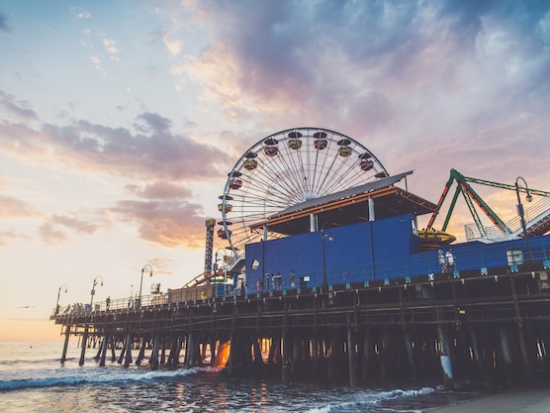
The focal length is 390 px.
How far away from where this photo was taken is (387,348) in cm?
2437

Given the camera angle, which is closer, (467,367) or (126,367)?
(467,367)

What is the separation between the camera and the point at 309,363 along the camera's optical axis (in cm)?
3238

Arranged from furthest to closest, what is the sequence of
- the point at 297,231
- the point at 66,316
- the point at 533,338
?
the point at 66,316 → the point at 297,231 → the point at 533,338

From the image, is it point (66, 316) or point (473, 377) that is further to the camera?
point (66, 316)

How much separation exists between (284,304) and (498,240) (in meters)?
18.5

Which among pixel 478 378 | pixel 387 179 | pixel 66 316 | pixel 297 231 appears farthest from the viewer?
pixel 66 316

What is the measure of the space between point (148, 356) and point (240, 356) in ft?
160

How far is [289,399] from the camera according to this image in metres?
20.9

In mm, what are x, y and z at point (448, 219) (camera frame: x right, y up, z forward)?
(27469, -2028, 61423)

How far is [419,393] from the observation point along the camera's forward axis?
19789mm

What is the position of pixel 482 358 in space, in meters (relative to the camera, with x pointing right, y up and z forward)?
(11.47, -8.37, 21.46)

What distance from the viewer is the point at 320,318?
27.0 m

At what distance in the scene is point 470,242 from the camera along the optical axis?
29878 millimetres

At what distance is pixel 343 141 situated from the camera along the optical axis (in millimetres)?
46038

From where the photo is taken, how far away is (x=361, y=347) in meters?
31.6

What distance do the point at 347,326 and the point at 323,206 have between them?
13825 mm

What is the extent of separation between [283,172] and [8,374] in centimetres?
3704

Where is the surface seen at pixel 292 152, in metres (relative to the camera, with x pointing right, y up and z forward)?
(2.08, 6.47, 46.52)

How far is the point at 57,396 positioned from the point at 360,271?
74.8 ft

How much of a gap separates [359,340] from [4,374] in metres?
38.5

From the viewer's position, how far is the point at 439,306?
66.7 feet
